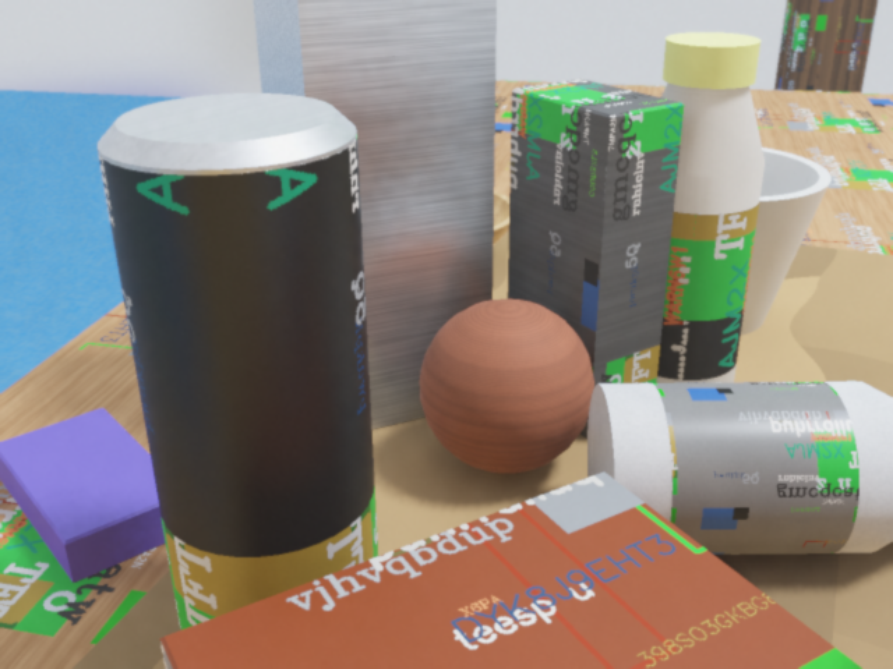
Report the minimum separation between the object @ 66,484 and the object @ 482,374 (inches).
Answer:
3 inches
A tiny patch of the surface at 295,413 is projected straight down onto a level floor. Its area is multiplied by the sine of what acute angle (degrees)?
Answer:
0°
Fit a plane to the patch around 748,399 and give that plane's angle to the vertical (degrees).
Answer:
84°
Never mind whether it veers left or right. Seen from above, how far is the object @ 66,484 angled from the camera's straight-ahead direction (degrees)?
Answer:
39°
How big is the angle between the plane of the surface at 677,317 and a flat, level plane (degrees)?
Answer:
90°
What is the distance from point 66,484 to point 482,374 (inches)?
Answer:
5 inches
